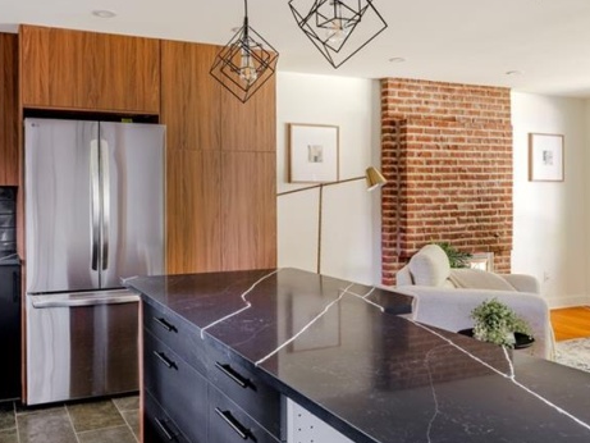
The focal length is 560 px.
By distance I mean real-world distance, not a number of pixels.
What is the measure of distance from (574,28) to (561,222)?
3.34 meters

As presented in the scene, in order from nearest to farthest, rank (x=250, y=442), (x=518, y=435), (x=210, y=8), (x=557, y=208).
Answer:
(x=518, y=435), (x=250, y=442), (x=210, y=8), (x=557, y=208)

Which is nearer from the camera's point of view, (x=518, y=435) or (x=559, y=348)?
(x=518, y=435)

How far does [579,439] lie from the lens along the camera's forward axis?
98 cm

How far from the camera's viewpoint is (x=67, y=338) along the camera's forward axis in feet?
11.0

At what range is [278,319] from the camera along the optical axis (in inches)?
68.7

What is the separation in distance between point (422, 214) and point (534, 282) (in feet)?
3.87

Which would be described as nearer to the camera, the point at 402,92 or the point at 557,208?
the point at 402,92

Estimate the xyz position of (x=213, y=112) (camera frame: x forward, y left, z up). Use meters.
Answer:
(4.00, 0.60, 0.79)

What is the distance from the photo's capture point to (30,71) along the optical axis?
3.35 m

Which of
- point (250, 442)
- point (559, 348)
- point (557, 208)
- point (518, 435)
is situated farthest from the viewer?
point (557, 208)

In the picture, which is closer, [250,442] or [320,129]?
[250,442]

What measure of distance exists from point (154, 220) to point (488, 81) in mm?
3849

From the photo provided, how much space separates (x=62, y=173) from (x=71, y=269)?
602mm

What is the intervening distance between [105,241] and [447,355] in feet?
8.36

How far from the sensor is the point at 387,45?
170 inches

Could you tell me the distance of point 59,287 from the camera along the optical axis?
3.32 meters

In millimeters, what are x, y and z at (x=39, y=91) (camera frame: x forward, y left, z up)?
(3362, 1630, 831)

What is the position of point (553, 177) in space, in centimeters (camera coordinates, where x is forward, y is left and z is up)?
(693, -287, 51)

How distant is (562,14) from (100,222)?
318 cm

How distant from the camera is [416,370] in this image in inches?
51.1

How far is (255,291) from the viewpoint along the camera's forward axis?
222cm

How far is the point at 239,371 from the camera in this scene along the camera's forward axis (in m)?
1.45
